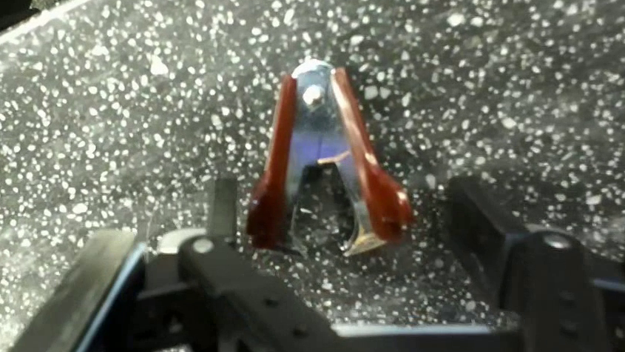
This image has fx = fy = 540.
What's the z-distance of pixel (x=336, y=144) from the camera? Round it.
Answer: Roughly 7 inches.
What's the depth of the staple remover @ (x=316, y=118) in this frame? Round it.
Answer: The depth is 7 inches.
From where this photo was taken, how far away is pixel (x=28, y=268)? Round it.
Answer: Around 8 inches.
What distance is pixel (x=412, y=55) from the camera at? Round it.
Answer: About 7 inches from the camera.
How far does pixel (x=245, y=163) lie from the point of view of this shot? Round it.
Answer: Close to 7 inches.
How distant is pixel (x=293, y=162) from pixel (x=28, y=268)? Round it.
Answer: I'd say 4 inches.
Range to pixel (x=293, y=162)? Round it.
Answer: Estimated at 7 inches.
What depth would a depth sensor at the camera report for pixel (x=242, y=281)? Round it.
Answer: The depth is 4 inches.
